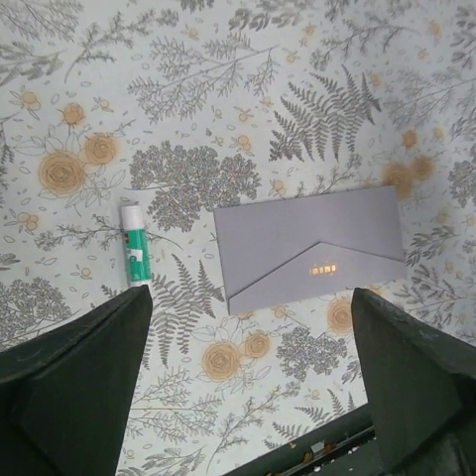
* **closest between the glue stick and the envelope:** the glue stick
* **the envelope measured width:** 110 millimeters
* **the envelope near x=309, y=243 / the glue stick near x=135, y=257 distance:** 186 millimeters
